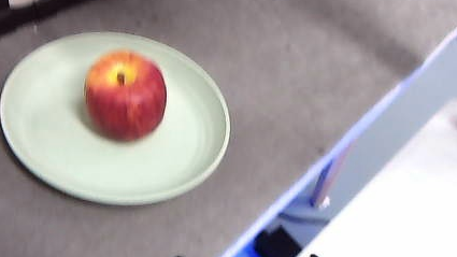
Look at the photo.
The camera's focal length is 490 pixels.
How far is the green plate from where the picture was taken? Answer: Approximately 42.9 centimetres
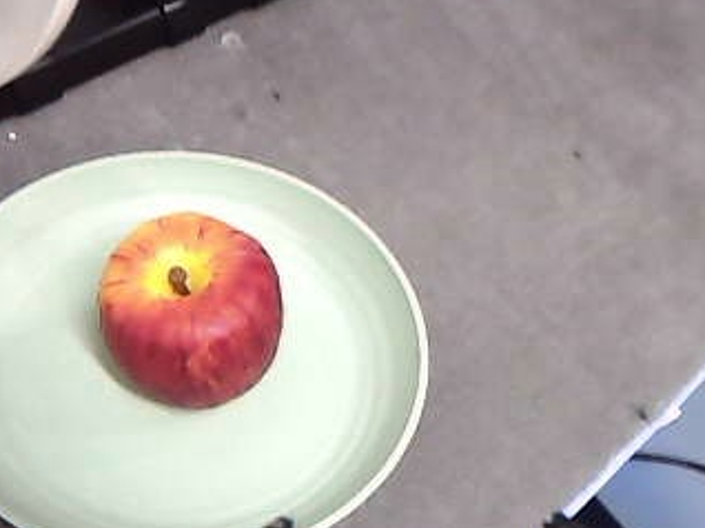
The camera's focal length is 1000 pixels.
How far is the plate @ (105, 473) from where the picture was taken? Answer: Approximately 38.6 centimetres
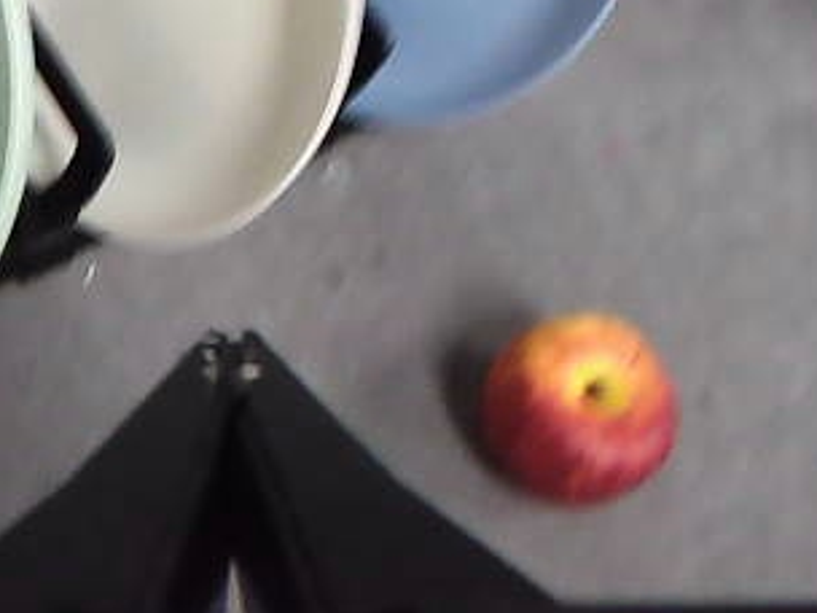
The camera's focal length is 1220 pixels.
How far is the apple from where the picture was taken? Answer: Approximately 48.1 centimetres
